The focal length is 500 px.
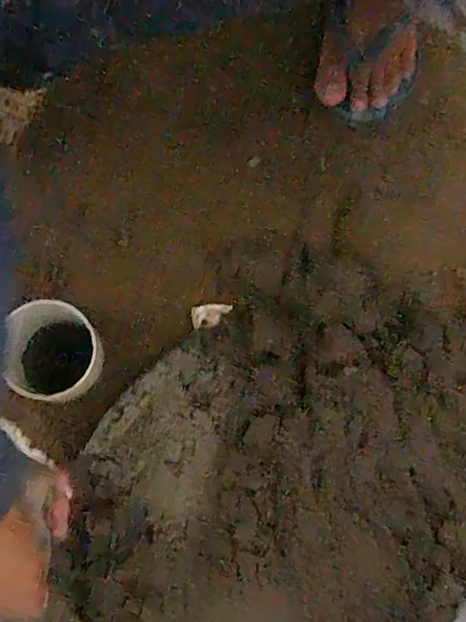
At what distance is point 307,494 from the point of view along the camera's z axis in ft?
1.529

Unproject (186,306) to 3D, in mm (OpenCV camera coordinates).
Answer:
(-50, -5, 530)

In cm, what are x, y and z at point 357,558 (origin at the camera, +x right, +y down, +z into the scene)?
(11.2, 22.5, 46.1)

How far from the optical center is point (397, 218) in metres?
0.560

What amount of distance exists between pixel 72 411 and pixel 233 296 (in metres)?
0.206

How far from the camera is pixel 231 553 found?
1.518ft

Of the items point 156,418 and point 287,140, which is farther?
point 287,140

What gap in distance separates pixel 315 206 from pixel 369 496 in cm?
29.7

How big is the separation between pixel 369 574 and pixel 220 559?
0.446 ft

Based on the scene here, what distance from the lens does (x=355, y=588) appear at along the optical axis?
18.03 inches

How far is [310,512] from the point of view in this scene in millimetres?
463

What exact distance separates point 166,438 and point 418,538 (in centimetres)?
25.0

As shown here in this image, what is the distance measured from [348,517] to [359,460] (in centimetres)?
5.2

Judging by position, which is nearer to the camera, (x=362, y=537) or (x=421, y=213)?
(x=362, y=537)

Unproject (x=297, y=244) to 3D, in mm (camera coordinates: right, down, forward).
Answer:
(68, -70, 536)

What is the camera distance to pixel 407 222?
56.1 centimetres

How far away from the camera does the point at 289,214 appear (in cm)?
54.4

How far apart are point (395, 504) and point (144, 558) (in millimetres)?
237

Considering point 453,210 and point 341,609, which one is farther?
point 453,210

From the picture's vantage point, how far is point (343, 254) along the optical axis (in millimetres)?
555

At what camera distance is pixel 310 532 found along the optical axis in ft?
1.509
